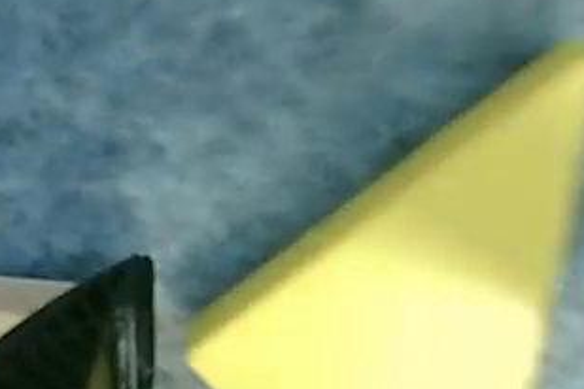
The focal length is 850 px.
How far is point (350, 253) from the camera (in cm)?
11.8
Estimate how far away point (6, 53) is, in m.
0.117
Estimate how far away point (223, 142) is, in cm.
12.0
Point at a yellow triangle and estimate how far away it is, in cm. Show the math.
Pixel: (377, 352)
Endpoints: (273, 260), (546, 324)
Apparent span = √((546 - 273)² + (324 - 260)²) = 280 px
Actual span ≈ 4.0 cm
Depth = focal length × actual span / apparent span = 850 × 4.0 / 280 = 12.1 cm
